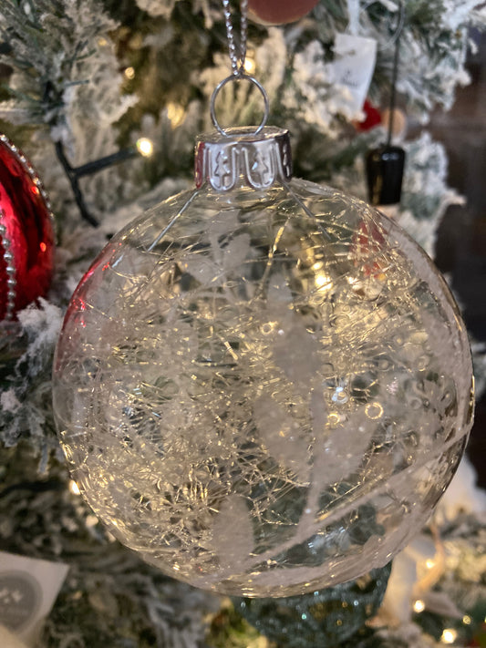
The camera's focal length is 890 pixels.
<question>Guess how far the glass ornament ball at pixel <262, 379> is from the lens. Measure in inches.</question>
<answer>The depth is 6.2 in.</answer>
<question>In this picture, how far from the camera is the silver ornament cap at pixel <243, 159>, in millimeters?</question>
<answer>167 mm, roughly.</answer>
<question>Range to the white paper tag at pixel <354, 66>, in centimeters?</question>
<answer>Estimated at 27.1 cm.</answer>
